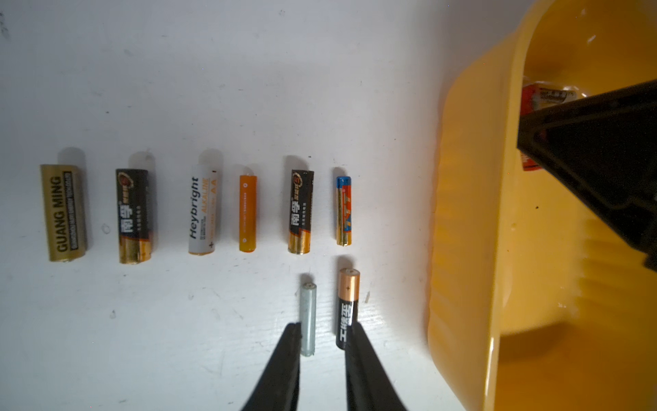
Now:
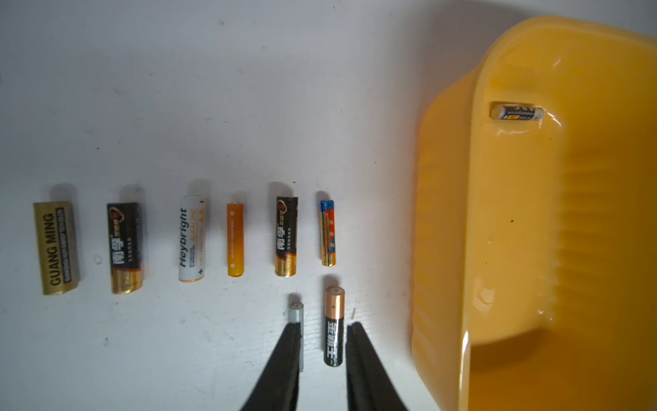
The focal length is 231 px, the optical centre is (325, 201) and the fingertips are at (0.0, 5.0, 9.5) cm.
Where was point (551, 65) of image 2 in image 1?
[585, 41]
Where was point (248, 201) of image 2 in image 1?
[262, 175]
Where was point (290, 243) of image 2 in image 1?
[305, 219]
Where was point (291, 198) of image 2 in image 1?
[307, 171]
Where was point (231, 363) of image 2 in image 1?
[240, 343]
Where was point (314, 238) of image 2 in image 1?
[329, 216]
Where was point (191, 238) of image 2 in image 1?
[202, 209]
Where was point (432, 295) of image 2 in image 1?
[454, 279]
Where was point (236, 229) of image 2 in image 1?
[249, 202]
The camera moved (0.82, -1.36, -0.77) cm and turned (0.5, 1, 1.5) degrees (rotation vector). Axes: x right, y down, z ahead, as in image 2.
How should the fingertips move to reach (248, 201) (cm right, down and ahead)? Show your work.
In image 1: (262, 175)
Lens distortion: small
Without the rotation = (262, 175) rotated by (-0.5, -1, -1.5) degrees = (257, 179)
Disparity in y = 179 - 201 = -22 px
Pixels from centre = 179 - 201 = -22 px
Depth = (focal length × move down - pixels from centre × move ahead) / disparity = (231 × (-1.36) - (-22) × (-0.77)) / (-22) = (-314.16 - 16.94) / (-22) = -331.1 / (-22) = 15.1 cm
Right of the camera = (x - centre x) × depth / focal length = (248 - 325) × 15.1 / 231 = -5.0 cm
Down from the camera = (y - centre y) × depth / focal length = (201 - 201) × 15.1 / 231 = 0.0 cm
From the fingertips = (right, down, depth) - fingertips = (-5.0, 0.0, 15.1) - (0.0, 5.0, 9.5) = (-5.0, -5.0, 5.6) cm
Between the fingers? no
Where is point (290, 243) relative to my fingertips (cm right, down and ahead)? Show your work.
In image 1: (305, 219)
Lens distortion: small
Without the rotation = (305, 219) rotated by (-0.5, -1, -1.5) degrees = (301, 222)
Disparity in y = 222 - 243 = -21 px
Pixels from centre = 222 - 201 = 21 px
Depth = (focal length × move down - pixels from centre × move ahead) / disparity = (231 × (-1.36) - 21 × (-0.77)) / (-21) = (-314.16 - (-16.17)) / (-21) = -297.99 / (-21) = 14.2 cm
Right of the camera ≈ -2.2 cm
Down from the camera ≈ 2.4 cm
From the fingertips = (right, down, depth) - fingertips = (-2.2, 2.4, 14.2) - (0.0, 5.0, 9.5) = (-2.2, -2.6, 4.7) cm
Between the fingers? no
